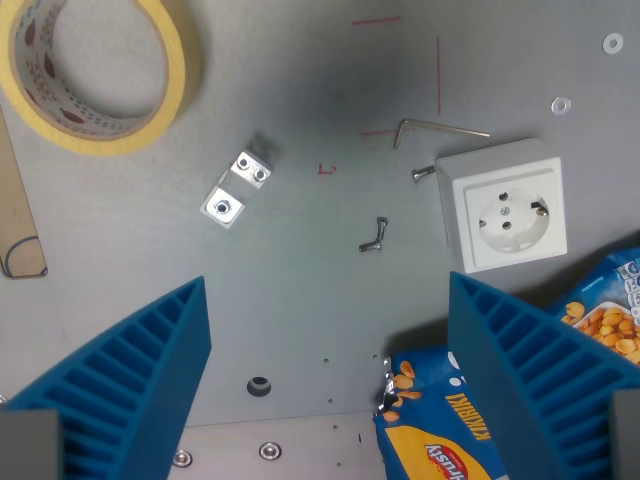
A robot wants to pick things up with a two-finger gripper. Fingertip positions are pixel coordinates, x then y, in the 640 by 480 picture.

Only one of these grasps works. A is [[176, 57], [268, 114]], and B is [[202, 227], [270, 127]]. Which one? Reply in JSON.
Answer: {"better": "B", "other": "misses"}

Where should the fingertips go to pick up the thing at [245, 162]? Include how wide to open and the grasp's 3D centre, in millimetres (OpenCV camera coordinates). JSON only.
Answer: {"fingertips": [[209, 161], [267, 201]], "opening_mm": 45, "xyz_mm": [-54, -42, 387]}

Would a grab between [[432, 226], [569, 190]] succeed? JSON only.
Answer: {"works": true}

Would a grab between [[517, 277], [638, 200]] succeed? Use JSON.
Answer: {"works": false, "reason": "slips"}

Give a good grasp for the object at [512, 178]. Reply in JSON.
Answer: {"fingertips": [[431, 217], [568, 187]]}

